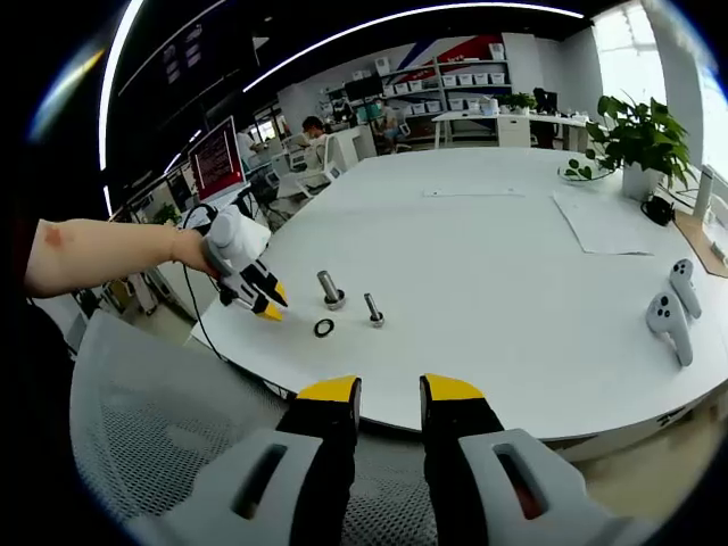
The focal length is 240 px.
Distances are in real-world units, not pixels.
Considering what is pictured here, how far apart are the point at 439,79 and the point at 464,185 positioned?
16.214 feet

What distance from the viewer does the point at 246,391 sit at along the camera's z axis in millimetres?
298

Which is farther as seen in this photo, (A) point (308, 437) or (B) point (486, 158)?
(B) point (486, 158)

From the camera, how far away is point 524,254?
37.5cm

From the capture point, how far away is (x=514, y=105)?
2.23 m

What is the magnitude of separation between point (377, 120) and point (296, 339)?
14.168ft

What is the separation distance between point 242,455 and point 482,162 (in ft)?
3.26

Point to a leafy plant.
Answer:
(637, 142)

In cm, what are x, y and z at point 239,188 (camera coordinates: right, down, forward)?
(-45.4, -27.3, 64.5)

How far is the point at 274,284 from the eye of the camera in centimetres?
36.8

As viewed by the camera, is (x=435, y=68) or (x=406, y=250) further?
(x=435, y=68)

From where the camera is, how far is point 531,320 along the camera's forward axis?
27.8cm

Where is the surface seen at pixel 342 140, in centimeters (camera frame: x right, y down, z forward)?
(-59.6, -210.1, 337.9)

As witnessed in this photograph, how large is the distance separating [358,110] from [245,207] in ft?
11.92

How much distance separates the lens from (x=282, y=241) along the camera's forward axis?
664 millimetres

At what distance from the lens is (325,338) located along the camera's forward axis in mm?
352

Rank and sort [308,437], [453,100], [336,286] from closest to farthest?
1. [308,437]
2. [336,286]
3. [453,100]

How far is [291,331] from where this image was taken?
0.38m
